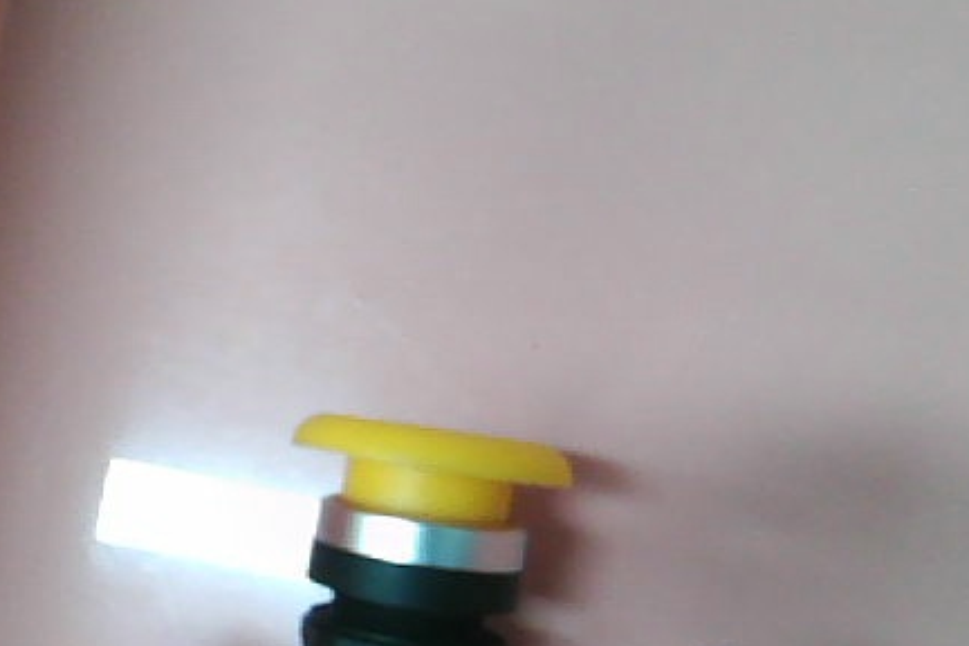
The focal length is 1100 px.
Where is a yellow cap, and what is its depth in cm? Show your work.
Position in the image: (420, 472)
Endpoints: (423, 520), (437, 429)
Apparent span = √((437 - 423)² + (520 - 429)²) = 92 px
Real span ≈ 1.3 cm
Depth = focal length · real span / apparent span = 1100 · 1.3 / 92 = 15.5 cm
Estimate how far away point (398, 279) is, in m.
0.183
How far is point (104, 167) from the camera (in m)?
0.191
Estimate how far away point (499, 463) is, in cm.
14.5
